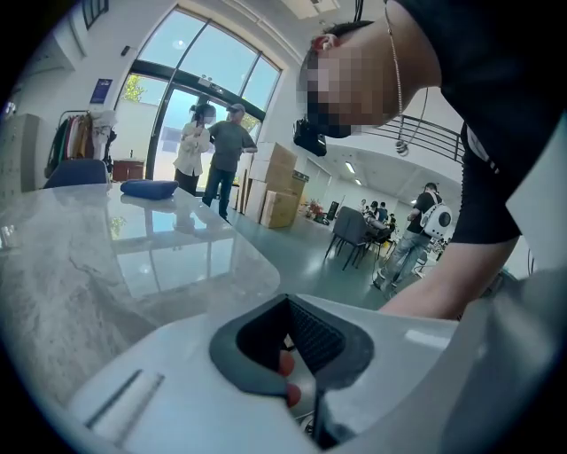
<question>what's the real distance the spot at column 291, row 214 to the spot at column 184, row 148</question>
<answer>208.4 centimeters</answer>
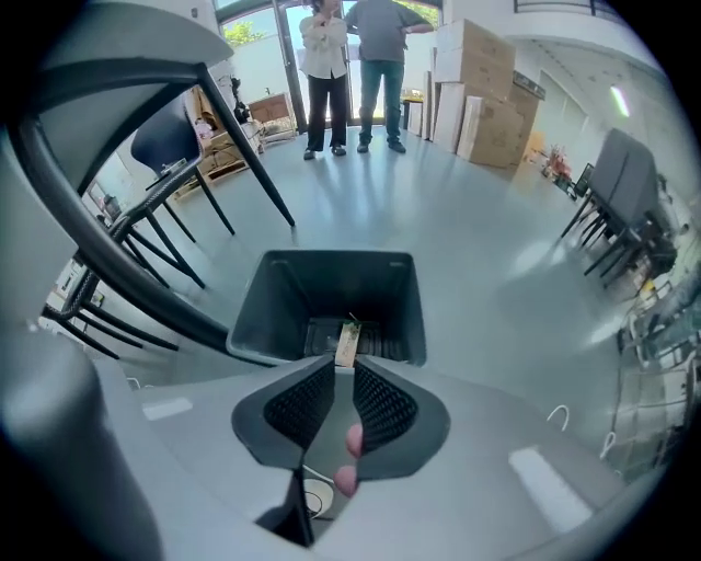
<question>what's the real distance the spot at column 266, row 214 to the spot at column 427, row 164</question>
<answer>126.1 centimeters</answer>
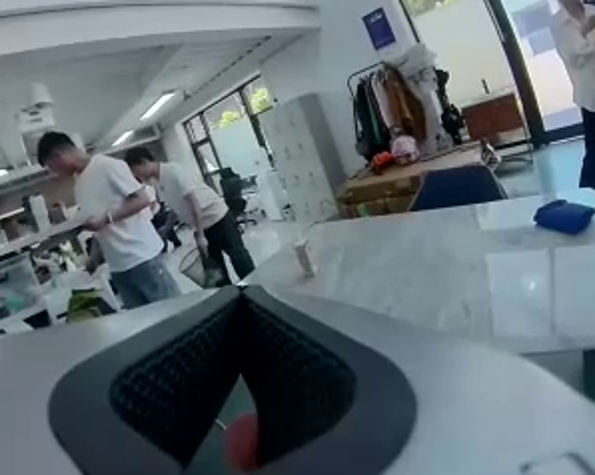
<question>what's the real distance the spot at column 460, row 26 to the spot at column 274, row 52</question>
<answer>248.7 centimeters</answer>
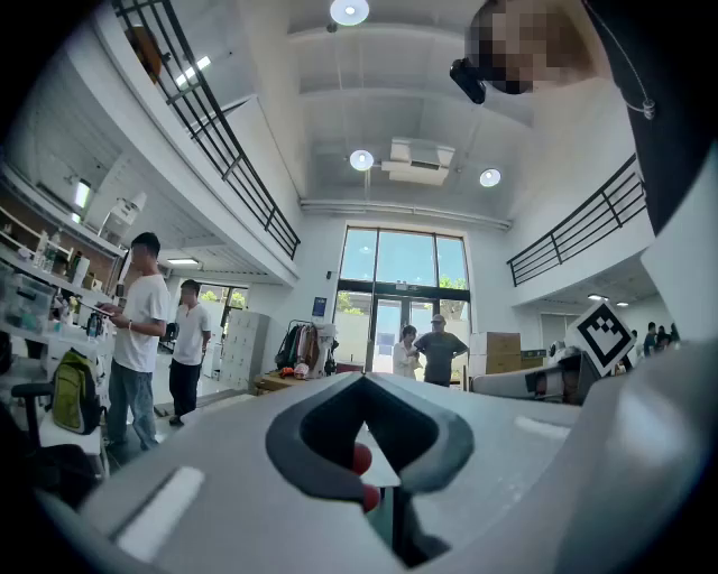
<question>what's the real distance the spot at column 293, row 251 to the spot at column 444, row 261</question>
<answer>389.2 centimeters</answer>
